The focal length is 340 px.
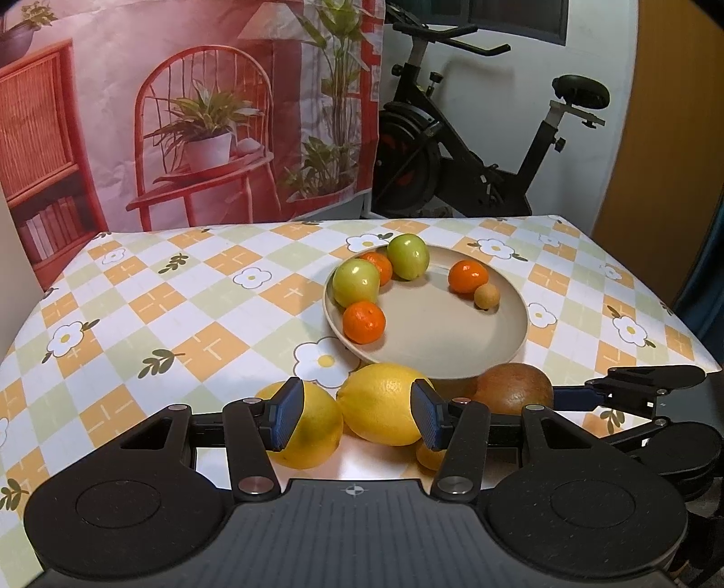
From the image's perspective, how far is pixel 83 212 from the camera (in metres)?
0.55

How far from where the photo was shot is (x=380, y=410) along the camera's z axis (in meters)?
0.20

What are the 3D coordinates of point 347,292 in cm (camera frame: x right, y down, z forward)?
(-0.7, -1.2, 30.1)

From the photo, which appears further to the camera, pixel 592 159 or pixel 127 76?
pixel 592 159

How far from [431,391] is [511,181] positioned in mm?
1186

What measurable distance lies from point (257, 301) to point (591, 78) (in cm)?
143.3

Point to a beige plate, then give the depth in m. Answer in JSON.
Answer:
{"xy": [453, 344], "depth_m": 0.298}

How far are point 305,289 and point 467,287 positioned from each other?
17.1cm

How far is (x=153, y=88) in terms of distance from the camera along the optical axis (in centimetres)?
54.3

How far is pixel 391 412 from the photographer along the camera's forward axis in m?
0.20

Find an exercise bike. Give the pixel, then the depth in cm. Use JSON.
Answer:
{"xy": [457, 152], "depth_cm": 115.5}

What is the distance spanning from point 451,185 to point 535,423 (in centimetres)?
133.5

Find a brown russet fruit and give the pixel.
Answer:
(514, 389)

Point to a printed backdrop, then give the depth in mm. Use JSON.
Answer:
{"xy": [204, 113], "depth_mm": 685}

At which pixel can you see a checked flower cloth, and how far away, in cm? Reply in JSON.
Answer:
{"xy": [181, 308], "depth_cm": 32.7}

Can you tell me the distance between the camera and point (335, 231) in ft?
1.53

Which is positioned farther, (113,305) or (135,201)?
(135,201)

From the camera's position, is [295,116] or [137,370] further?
[295,116]

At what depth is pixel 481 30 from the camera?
39.87 inches

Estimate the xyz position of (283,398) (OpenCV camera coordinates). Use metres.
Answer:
(-0.026, 0.033, 0.118)

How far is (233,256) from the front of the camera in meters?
0.41

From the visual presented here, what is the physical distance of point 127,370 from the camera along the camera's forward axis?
0.26 meters
